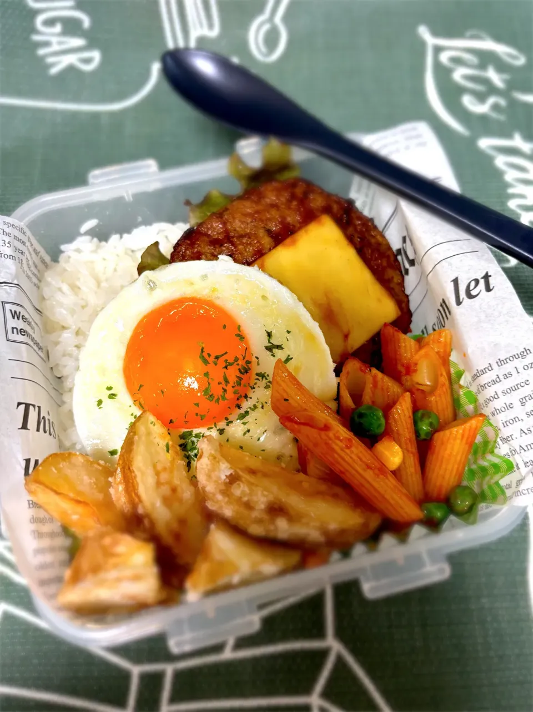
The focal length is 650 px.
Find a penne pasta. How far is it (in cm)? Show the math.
Pixel: (338, 447)
Opposite edges: (273, 374), (414, 521)
Size in the image = sqrt((414 - 273)^2 + (521 - 374)^2) = 204 px
Real size ≈ 5.8 cm
Depth = focal length * real size / size in the image = 650 * 5.8 / 204 = 18.5 cm
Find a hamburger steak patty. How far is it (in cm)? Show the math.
Pixel: (283, 221)
Opposite edges: (185, 231), (395, 254)
Size in the image = sqrt((395 - 185)^2 + (254 - 231)^2) = 211 px
Real size ≈ 7.7 cm
Depth = focal length * real size / size in the image = 650 * 7.7 / 211 = 23.7 cm
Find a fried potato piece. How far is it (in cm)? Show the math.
Pixel: (280, 500)
Opposite edges: (196, 468), (371, 533)
Size in the image = sqrt((371 - 196)^2 + (533 - 468)^2) = 187 px
Real size ≈ 5.1 cm
Depth = focal length * real size / size in the image = 650 * 5.1 / 187 = 17.7 cm
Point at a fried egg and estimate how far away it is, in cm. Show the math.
Pixel: (197, 360)
Opposite edges: (75, 379), (323, 339)
Size in the image = sqrt((323 - 75)^2 + (379 - 339)^2) = 251 px
Real size ≈ 7.8 cm
Depth = focal length * real size / size in the image = 650 * 7.8 / 251 = 20.2 cm
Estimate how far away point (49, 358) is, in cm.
23.1
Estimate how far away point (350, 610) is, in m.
0.19
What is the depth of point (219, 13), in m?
0.32
